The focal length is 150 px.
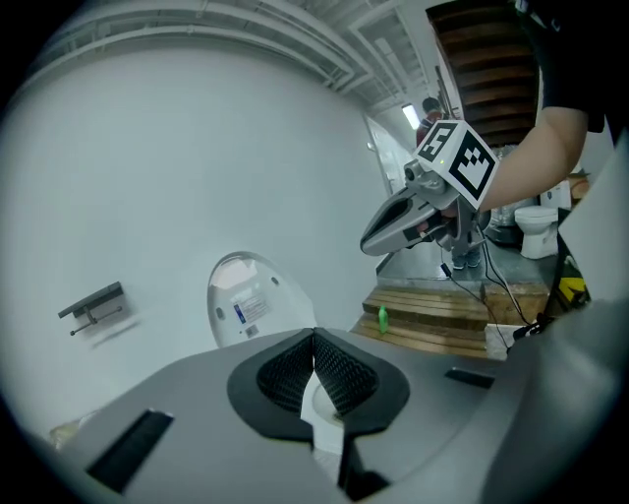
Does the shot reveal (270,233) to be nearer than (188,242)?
No

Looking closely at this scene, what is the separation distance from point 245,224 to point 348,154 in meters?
1.268

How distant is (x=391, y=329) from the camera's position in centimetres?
106.4

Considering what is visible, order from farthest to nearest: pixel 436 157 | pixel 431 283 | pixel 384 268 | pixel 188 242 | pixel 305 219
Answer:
1. pixel 384 268
2. pixel 431 283
3. pixel 305 219
4. pixel 188 242
5. pixel 436 157

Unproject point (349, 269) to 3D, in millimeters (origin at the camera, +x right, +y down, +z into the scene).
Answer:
(296, 132, 1223)

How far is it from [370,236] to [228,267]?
0.562m

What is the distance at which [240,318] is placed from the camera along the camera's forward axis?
0.535 metres

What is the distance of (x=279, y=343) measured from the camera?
0.087m

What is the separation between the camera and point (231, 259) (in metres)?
0.564

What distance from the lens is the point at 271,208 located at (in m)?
0.772

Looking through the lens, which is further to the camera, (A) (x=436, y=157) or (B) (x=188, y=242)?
(B) (x=188, y=242)

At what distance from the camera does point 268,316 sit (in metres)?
0.617

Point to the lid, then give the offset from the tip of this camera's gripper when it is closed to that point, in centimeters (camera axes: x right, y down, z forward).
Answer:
(246, 301), offset (-28.9, 14.7, 46.1)

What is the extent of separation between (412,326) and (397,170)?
8.882 ft

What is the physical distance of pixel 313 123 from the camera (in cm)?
100.6

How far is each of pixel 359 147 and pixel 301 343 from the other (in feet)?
6.529

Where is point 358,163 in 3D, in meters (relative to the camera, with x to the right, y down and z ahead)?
(0.478, -0.969, 1.433)

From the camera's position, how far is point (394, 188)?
214.6 cm
